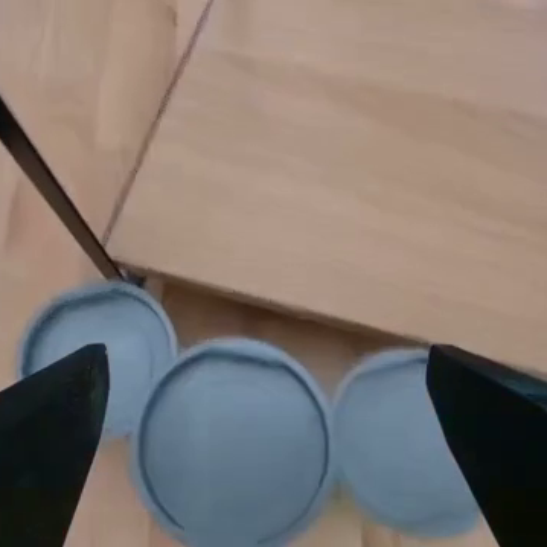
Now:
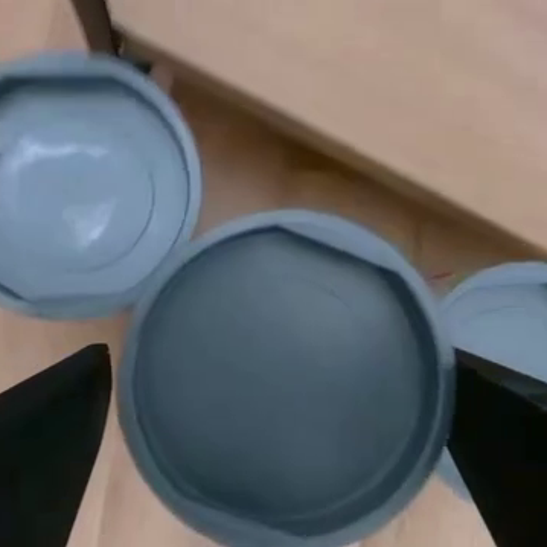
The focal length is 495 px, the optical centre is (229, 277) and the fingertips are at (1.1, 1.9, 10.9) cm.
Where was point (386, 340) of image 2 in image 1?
[294, 407]
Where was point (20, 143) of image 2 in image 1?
[65, 339]
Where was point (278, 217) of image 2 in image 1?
[211, 343]
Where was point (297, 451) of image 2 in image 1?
[239, 489]
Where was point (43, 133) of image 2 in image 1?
[79, 330]
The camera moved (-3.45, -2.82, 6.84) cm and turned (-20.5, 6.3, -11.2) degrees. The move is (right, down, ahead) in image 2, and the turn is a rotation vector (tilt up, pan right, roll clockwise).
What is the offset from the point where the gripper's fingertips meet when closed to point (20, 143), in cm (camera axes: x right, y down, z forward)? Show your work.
Same point in image 1: (65, 339)
Lens distortion: small
Corrected for the turn = (65, 339) rotated by (20.5, -6.3, 11.2) degrees = (4, 117)
Parallax in y = 117 - 143 = -26 px
Pixels from centre = 117 - 277 = -160 px
Depth = (focal length × move down - pixels from centre × move ahead) / parallax = (495 × (-2.82) - (-160) × 6.84) / (-26) = (-1395.9 - (-1094.4)) / (-26) = -301.5 / (-26) = 11.6 cm
Right of the camera = (x - centre x) × depth / focal length = (20 - 229) × 11.6 / 495 = -4.9 cm
Down from the camera = (y - centre y) × depth / focal length = (143 - 277) × 11.6 / 495 = -3.1 cm
From the fingertips = (right, down, depth) - fingertips = (-4.9, -3.1, 11.6) - (1.1, 1.9, 10.9) = (-6.0, -5.0, 0.7) cm
Between the fingers? no
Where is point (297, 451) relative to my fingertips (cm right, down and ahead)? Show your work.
Same point in image 1: (239, 489)
Lens distortion: small
Corrected for the turn = (239, 489) rotated by (20.5, -6.3, 11.2) degrees = (164, 295)
Parallax in y = 295 - 451 = -156 px
Pixels from centre = 295 - 277 = 18 px
Depth = (focal length × move down - pixels from centre × move ahead) / parallax = (495 × (-2.82) - 18 × 6.84) / (-156) = (-1395.9 - 123.12) / (-156) = -1519.02 / (-156) = 9.7 cm
Right of the camera = (x - centre x) × depth / focal length = (297 - 229) × 9.7 / 495 = 1.3 cm
Down from the camera = (y - centre y) × depth / focal length = (451 - 277) × 9.7 / 495 = 3.4 cm
From the fingertips = (right, down, depth) - fingertips = (1.3, 3.4, 9.7) - (1.1, 1.9, 10.9) = (0.2, 1.5, -1.2) cm
Between the fingers? maybe
